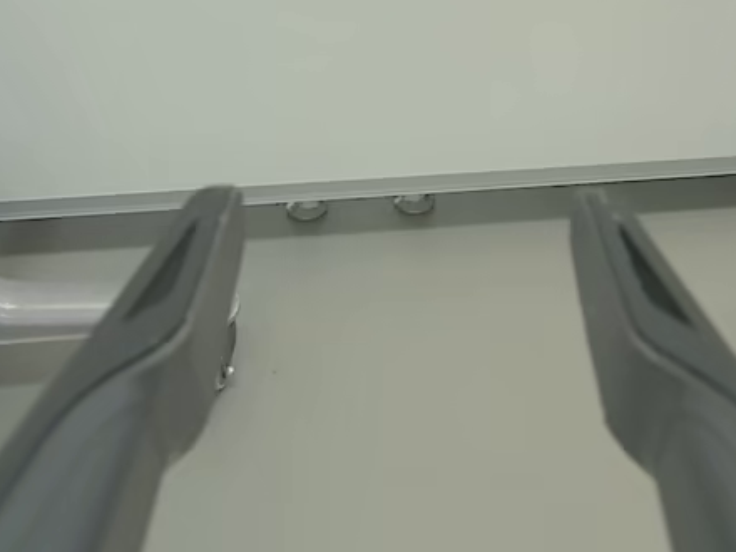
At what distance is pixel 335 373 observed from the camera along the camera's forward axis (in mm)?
650

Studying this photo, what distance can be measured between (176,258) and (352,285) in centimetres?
62.1

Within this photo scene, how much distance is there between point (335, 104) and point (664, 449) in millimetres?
567

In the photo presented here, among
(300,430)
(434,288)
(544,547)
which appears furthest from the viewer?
(434,288)

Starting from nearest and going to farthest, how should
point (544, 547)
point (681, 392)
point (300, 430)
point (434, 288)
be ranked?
point (681, 392)
point (544, 547)
point (300, 430)
point (434, 288)

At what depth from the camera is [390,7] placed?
0.57 metres

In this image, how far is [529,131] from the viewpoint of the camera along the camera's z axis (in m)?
0.66

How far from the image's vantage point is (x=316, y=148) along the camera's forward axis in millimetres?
656

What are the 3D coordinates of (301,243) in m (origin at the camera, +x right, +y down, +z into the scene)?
(-0.059, -0.031, 0.751)

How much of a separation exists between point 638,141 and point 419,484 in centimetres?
33.3

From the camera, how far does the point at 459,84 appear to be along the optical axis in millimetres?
622

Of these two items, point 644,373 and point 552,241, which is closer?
point 644,373

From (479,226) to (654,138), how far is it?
0.578 feet

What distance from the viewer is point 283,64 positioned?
59.7 cm

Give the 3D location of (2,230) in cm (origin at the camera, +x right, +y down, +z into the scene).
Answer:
(-33.6, -4.3, 75.7)

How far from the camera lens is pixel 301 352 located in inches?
26.16

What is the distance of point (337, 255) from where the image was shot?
737mm

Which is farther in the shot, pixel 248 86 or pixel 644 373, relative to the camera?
pixel 248 86

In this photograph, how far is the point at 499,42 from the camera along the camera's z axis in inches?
23.54

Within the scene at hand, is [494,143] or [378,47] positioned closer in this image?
[378,47]

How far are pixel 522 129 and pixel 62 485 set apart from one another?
624mm

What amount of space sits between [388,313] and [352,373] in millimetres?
68

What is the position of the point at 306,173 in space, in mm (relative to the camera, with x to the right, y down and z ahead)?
(-50, -86, 674)
